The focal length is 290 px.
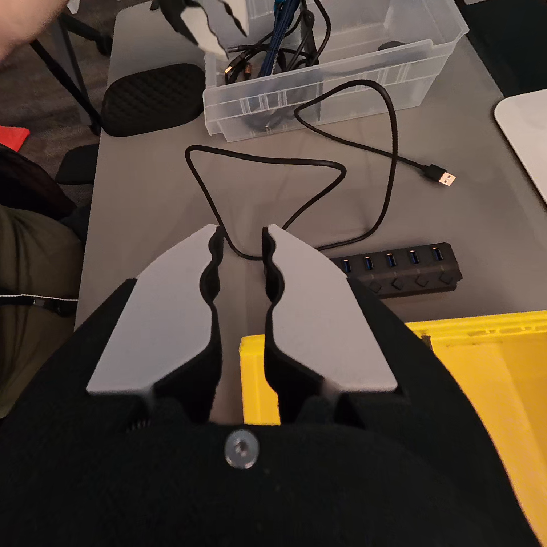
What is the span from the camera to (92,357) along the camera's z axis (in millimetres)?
69

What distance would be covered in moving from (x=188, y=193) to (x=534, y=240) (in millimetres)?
400

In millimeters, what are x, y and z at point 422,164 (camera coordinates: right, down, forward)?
(179, -136, 366)

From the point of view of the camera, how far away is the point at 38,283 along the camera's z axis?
1.315 feet

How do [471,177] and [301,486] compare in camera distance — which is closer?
[301,486]

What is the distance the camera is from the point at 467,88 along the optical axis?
1.278 feet

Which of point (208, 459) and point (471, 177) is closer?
point (208, 459)

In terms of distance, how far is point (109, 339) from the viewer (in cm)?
7.3

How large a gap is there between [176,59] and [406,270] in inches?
20.38

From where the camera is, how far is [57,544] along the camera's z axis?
0.136 ft

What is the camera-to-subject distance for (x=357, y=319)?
0.084 meters

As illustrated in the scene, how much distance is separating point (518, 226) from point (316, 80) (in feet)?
0.881

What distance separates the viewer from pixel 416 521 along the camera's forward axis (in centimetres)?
4.8

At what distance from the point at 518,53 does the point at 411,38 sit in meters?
0.142

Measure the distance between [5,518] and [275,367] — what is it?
5.3 cm

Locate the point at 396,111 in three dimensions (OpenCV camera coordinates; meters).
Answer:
(0.163, -0.220, 0.392)

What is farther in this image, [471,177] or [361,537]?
[471,177]

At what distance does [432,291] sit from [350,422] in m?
0.286

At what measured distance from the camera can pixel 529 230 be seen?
0.330 meters

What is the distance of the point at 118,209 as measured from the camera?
0.397 metres

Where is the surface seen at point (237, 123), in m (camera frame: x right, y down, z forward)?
(-0.050, -0.203, 0.371)
